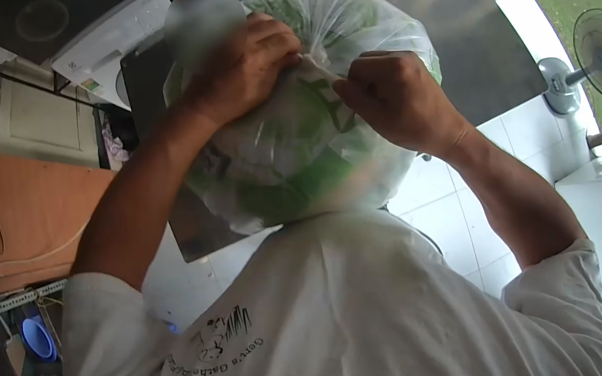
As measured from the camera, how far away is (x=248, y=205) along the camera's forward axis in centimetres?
35.5

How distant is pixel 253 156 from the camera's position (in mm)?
323

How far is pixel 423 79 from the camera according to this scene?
23.8 cm

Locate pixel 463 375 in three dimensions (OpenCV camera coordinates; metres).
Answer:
(0.099, 0.113, 0.144)

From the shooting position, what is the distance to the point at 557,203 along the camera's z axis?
0.804 feet

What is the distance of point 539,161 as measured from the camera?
1236mm

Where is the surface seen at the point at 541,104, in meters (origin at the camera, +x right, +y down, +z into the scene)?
(1.287, -0.451, 1.251)

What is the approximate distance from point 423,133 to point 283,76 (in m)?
0.164

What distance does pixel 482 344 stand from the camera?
161 mm

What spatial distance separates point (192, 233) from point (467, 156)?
55.9 cm

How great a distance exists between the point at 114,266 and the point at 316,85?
28.3cm

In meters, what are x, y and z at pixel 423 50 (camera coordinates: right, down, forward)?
(0.153, -0.172, 0.341)

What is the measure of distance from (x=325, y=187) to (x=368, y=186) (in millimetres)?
59

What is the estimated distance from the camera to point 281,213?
34.8 cm

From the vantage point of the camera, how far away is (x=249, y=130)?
323 millimetres

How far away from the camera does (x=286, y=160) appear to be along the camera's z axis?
1.038ft

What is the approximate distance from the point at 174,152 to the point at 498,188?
1.046 ft

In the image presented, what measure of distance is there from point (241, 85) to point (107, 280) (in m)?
0.232
